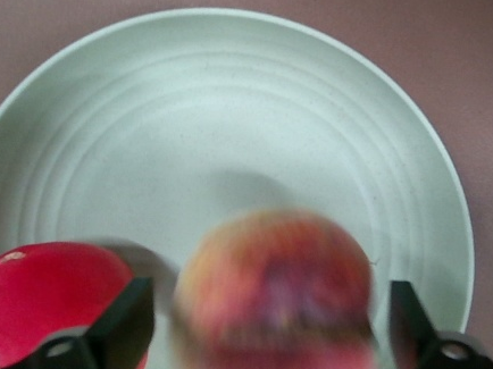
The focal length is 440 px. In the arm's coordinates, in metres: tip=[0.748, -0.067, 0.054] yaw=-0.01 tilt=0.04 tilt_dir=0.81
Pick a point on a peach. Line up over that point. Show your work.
Peach: pixel (274, 309)
Where the gripper would land: (274, 293)
Offset right in the image: about 0.001 m
Offset up in the image: about 0.010 m (measured parallel to the ground, though from here the point appears below the landing spot)
Image right, in the arm's axes = (cos(yaw), sin(yaw)) = (cos(-0.01), sin(-0.01)) = (1.000, -0.010)
Image up, in the arm's axes = (-sin(yaw), cos(yaw)) = (0.010, 1.000)
Move = offset right * image right + offset up * image up = 0.001 * (1.000, -0.010) + 0.010 * (0.010, 1.000) = (0.001, 0.010) m
Goal = tip + move = (0.748, -0.067) + (0.001, 0.010) = (0.749, -0.057) m
Length of the move = sqrt(0.001^2 + 0.010^2) = 0.010 m
Already lined up (within 0.02 m)? 0.010 < 0.02, so yes
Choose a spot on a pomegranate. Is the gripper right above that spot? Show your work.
Pomegranate: pixel (27, 301)
Where the gripper would land: (274, 293)
Offset right in the image: about -0.083 m
Offset up in the image: about 0.005 m
Image right, in the arm's axes = (cos(yaw), sin(yaw)) = (cos(-0.01), sin(-0.01)) = (1.000, -0.010)
Image up, in the arm's axes = (-sin(yaw), cos(yaw)) = (0.010, 1.000)
Move = offset right * image right + offset up * image up = -0.083 * (1.000, -0.010) + 0.005 * (0.010, 1.000) = (-0.083, 0.006) m
Goal = tip + move = (0.748, -0.067) + (-0.083, 0.006) = (0.665, -0.061) m
Length of the move = sqrt((-0.083)^2 + 0.006^2) = 0.083 m
Lined up (within 0.02 m)? 0.083 >= 0.02, so no
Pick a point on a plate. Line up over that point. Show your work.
Plate: pixel (220, 120)
Where the gripper would land: (274, 293)
Offset right in the image: about -0.026 m
Offset up in the image: about 0.062 m
Image right, in the arm's axes = (cos(yaw), sin(yaw)) = (cos(-0.01), sin(-0.01)) = (1.000, -0.010)
Image up, in the arm's axes = (-sin(yaw), cos(yaw)) = (0.010, 1.000)
Move = offset right * image right + offset up * image up = -0.026 * (1.000, -0.010) + 0.062 * (0.010, 1.000) = (-0.025, 0.062) m
Goal = tip + move = (0.748, -0.067) + (-0.025, 0.062) = (0.723, -0.005) m
Length of the move = sqrt((-0.025)^2 + 0.062^2) = 0.067 m
Already lined up (within 0.02 m)? 0.067 >= 0.02, so no
